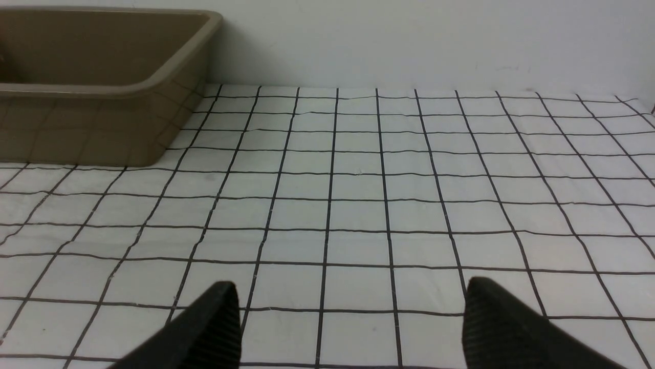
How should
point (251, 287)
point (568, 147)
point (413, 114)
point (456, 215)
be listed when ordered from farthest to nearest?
1. point (413, 114)
2. point (568, 147)
3. point (456, 215)
4. point (251, 287)

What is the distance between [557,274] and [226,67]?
0.440 metres

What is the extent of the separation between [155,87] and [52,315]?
193 mm

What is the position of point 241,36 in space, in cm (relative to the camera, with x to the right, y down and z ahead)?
(-11.3, -18.5, 55.1)

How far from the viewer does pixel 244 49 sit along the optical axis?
560mm

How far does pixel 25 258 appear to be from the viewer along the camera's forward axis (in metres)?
0.339

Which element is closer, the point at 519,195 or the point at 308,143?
the point at 519,195

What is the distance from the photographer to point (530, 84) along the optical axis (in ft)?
1.817

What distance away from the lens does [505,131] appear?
0.483 metres

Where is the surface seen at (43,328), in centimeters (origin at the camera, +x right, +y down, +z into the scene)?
(-18.3, 8.4, 28.9)

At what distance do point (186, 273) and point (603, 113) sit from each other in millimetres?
462

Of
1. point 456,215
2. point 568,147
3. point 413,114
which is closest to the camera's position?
point 456,215

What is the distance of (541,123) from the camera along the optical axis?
0.494 meters

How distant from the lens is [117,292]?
12.33 inches

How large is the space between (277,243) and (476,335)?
0.254 m

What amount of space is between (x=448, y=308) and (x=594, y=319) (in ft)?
0.290

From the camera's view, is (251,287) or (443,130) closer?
(251,287)

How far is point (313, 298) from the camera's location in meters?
0.306

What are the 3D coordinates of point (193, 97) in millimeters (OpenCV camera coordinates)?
(-159, -105, 514)

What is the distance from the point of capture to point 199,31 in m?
0.482

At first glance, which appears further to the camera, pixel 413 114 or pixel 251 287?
pixel 413 114

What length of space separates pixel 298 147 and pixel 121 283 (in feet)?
0.686

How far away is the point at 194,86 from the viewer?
1.671 feet
